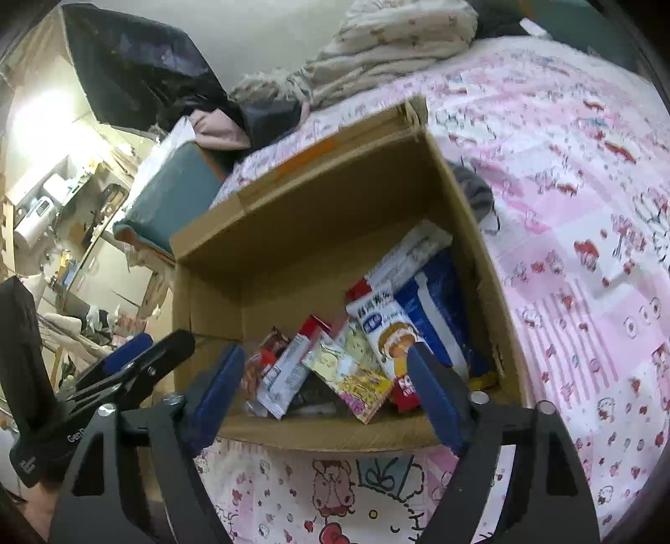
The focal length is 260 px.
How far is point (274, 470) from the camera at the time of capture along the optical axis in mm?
215

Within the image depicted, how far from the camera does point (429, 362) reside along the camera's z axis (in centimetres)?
9.1

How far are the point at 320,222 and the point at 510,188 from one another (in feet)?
0.71

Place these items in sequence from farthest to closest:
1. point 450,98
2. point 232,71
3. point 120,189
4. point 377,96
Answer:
point 120,189
point 232,71
point 377,96
point 450,98

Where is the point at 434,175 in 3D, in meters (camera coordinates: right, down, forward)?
(0.087, -0.081, 0.180)

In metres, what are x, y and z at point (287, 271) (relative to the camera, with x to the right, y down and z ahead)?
(-0.043, -0.008, 0.301)

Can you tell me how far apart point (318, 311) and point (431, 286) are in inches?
4.80

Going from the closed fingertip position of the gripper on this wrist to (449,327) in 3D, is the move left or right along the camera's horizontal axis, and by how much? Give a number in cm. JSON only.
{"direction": "right", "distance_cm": 8.8}

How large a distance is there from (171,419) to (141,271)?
9.669 ft

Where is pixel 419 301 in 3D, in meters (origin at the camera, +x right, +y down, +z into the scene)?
(0.072, 0.017, 0.185)

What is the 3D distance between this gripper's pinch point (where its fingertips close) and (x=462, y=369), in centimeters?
10.2

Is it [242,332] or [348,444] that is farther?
[242,332]

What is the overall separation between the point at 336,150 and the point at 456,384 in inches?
12.91

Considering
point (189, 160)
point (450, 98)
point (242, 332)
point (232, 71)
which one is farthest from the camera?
point (232, 71)

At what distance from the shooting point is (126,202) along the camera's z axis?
0.78 meters

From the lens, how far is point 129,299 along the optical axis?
80.41 inches

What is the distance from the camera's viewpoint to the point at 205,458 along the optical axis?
0.26 meters

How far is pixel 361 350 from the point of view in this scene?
202mm

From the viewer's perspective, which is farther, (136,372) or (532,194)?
(532,194)

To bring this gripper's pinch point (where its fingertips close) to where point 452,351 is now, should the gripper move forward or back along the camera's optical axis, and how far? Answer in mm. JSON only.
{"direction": "forward", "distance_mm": 31}

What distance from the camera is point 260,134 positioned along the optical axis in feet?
2.48

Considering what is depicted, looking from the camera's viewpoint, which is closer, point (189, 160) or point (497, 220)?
point (497, 220)

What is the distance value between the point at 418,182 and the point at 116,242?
2.89m

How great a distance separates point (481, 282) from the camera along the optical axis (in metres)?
0.14

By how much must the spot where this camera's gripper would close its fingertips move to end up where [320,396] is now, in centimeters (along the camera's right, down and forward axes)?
(-0.5, 7.2, 9.0)

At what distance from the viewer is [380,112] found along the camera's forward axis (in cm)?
28.1
